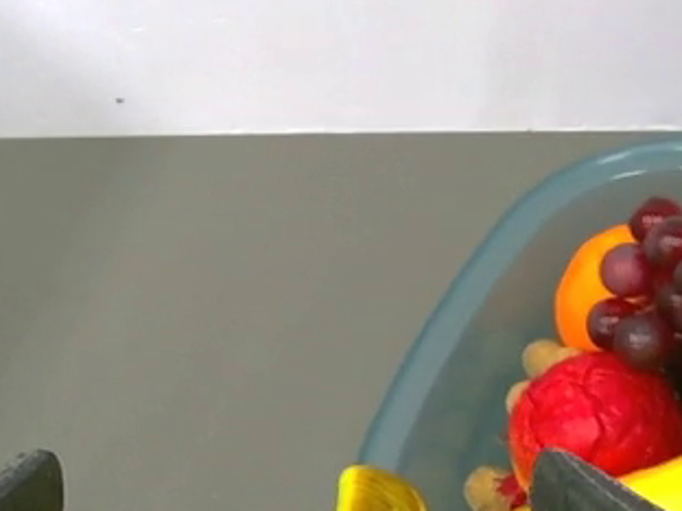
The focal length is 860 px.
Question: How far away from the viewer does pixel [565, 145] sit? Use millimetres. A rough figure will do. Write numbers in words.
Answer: Five hundred twenty-one millimetres.

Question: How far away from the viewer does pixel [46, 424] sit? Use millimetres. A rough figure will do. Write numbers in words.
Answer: Five hundred thirty-six millimetres.

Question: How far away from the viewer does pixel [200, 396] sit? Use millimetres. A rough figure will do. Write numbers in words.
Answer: Five hundred four millimetres.

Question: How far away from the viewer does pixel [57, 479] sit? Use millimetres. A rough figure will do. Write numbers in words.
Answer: One hundred forty-four millimetres.

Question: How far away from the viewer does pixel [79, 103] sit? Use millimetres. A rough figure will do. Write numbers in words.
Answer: Six hundred ninety-four millimetres.

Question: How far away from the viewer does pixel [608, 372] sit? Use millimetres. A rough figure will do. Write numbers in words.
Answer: Three hundred five millimetres.

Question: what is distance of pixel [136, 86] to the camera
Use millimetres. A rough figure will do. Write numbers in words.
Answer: Six hundred forty-nine millimetres.

